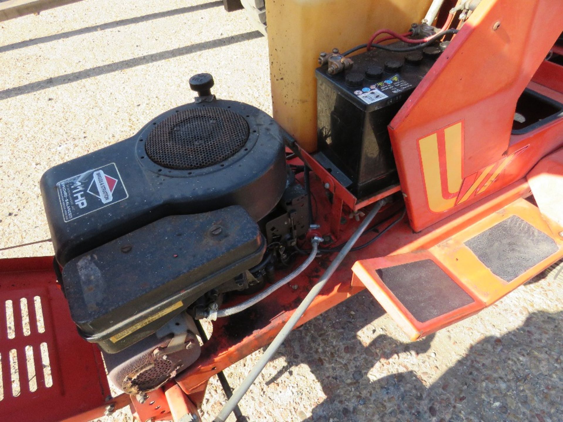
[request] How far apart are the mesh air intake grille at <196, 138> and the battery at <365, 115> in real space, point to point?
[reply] about 270mm
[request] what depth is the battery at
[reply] about 862mm
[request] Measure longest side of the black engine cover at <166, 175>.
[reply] about 370mm
